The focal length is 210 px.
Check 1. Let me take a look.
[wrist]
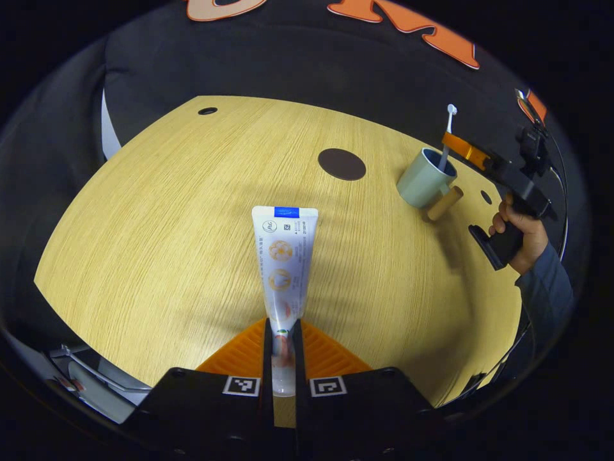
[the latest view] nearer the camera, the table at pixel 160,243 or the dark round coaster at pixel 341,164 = table
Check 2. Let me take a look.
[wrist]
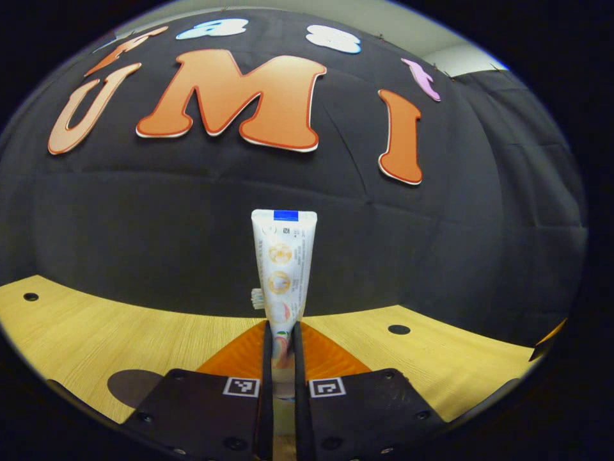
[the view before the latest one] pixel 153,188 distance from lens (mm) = 262
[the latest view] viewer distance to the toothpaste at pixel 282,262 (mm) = 118
